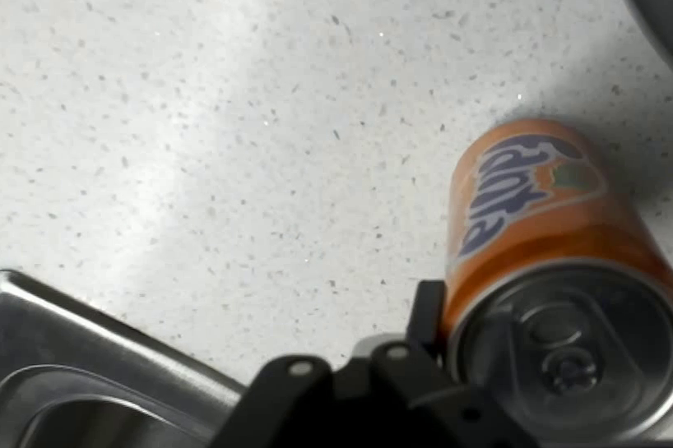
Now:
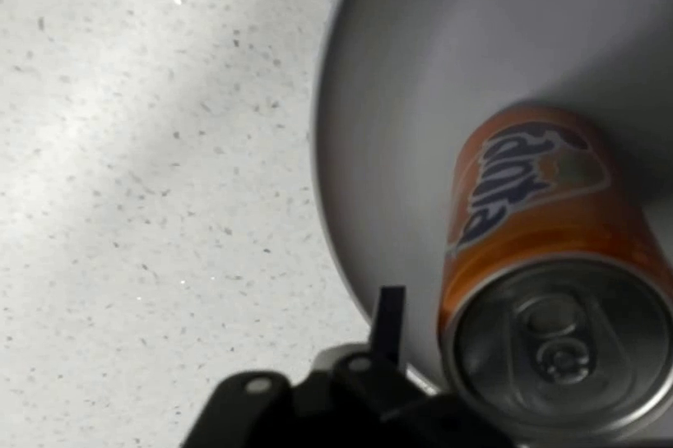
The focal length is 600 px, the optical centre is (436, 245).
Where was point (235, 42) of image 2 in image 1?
out of view
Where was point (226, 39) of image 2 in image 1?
out of view
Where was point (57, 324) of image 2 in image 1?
[237, 126]
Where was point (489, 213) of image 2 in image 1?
moved
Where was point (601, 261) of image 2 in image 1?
moved
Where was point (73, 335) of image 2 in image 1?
[256, 139]
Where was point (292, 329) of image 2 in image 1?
[517, 82]
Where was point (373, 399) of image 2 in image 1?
on the gripper
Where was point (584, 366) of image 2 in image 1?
moved
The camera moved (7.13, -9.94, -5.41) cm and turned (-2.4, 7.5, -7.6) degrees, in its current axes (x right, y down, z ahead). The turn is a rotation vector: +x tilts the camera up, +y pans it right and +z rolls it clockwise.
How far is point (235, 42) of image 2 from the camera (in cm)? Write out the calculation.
Match in image 1: out of view, so can't triangulate
Depth by eye ≈ 20.4 cm
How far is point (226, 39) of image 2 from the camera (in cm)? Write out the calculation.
Match in image 1: out of view, so can't triangulate
Depth by eye ≈ 20.3 cm
